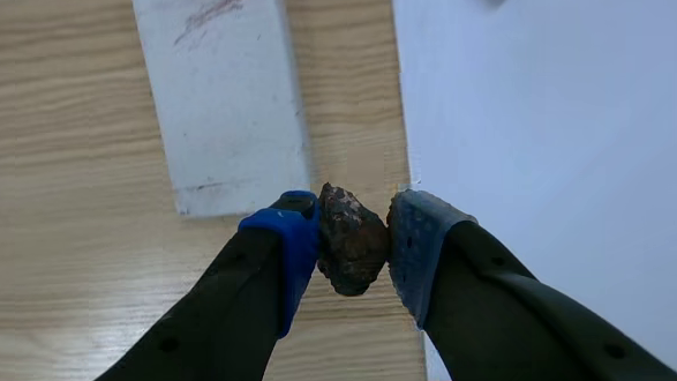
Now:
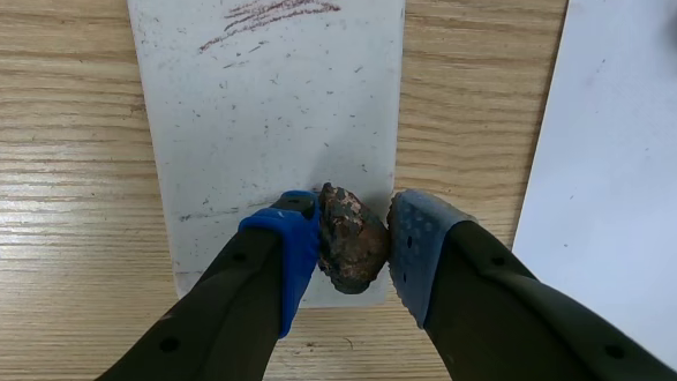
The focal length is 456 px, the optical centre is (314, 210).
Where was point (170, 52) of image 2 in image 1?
[158, 47]
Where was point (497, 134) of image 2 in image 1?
[372, 73]
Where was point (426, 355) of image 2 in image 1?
hidden
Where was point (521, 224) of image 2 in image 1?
[410, 138]
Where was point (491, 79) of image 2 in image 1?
[357, 36]
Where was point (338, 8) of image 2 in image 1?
[242, 6]
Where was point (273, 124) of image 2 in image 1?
[217, 79]
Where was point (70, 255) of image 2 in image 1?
[120, 197]
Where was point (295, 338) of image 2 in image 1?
hidden
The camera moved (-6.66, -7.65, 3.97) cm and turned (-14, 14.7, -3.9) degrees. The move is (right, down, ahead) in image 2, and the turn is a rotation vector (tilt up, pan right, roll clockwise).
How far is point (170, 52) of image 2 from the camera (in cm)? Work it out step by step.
Match in image 1: (158, 47)
Lens distortion: small
With the camera's turn undone = (158, 47) rotated by (14, -14.7, 3.9) degrees = (-6, -150)
Shift in y = -150 − 52 = -202 px
Pixels from centre = -150 − 210 = -360 px
Depth = (focal length × move down − pixels from centre × move ahead) ÷ shift = (456 × (-7.65) − (-360) × 3.97) ÷ (-202) = (-3488.4 − (-1429.2)) ÷ (-202) = -2059.2 ÷ (-202) = 10.2 cm
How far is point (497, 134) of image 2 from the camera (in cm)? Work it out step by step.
Match in image 1: (372, 73)
Lens distortion: small
With the camera's turn undone = (372, 73) rotated by (14, -14.7, 3.9) degrees = (268, -60)
Shift in x = 268 − 497 = -229 px
Pixels from centre = 268 − 314 = -46 px
Depth = (focal length × move right − pixels from centre × move ahead) ÷ shift = (456 × (-6.66) − (-46) × 3.97) ÷ (-229) = (-3036.96 − (-182.62)) ÷ (-229) = -2854.34 ÷ (-229) = 12.5 cm
